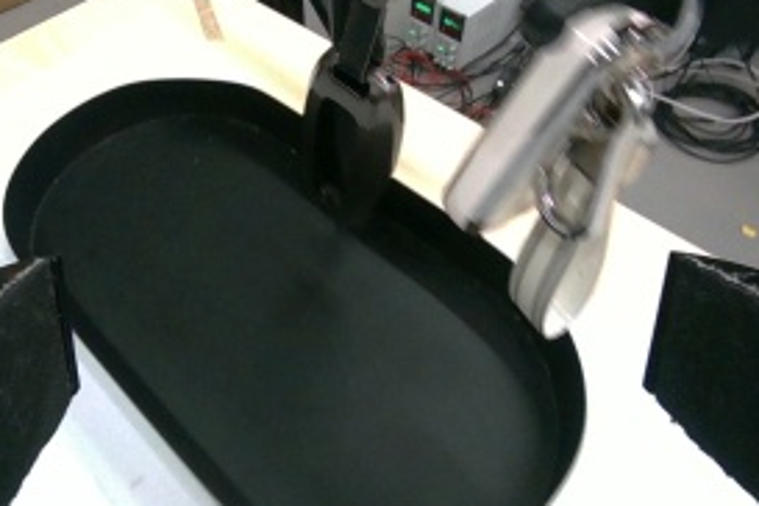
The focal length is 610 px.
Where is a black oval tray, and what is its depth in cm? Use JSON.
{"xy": [321, 348], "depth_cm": 26.7}
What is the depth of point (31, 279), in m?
0.079
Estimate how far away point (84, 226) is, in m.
0.318
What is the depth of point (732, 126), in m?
1.194
